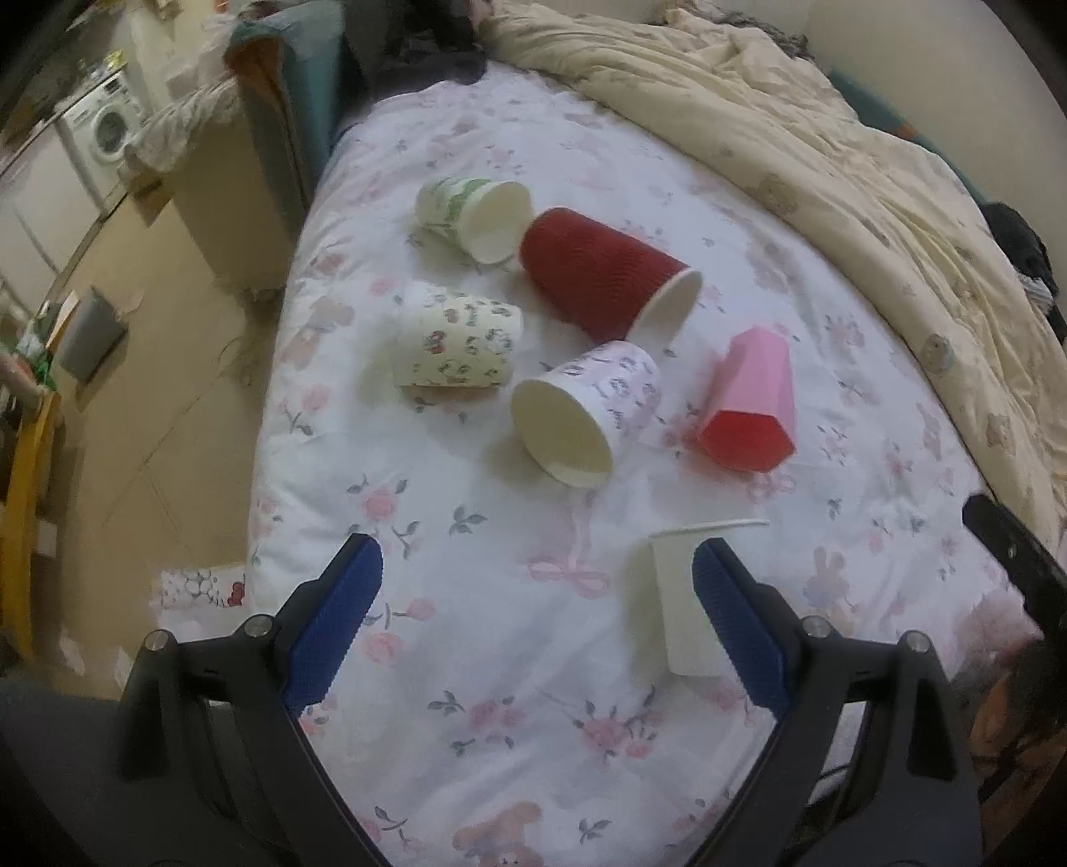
[request] Suppose a detector swapped the horizontal pixel positions of the pink faceted cup seen at (754,401) and the purple-patterned cup seen at (587,414), with x growing rightward. Would the x-value it gives the purple-patterned cup seen at (587,414) be too large or too small?
[a] too large
[b] too small
[reply] [a] too large
[request] For a person standing opposite the camera and facing it, which side of the cherry-print cup seen at (461,344) is the white paper cup seen at (681,601) on from their point of view, left or right?
[a] right
[b] left
[reply] [b] left
[request] To narrow the gap between the green-patterned cup seen at (474,211) and the pink faceted cup seen at (754,401) by nudging only the pink faceted cup seen at (754,401), which side of the pink faceted cup seen at (754,401) do you touch, right or left, in the camera's view?
[a] left
[b] right
[reply] [b] right
[request] To widen the gap between the white paper cup seen at (681,601) and the green-patterned cup seen at (474,211), which way in the picture should the white paper cup seen at (681,601) be slid, left or right?
[a] right
[b] left
[reply] [a] right
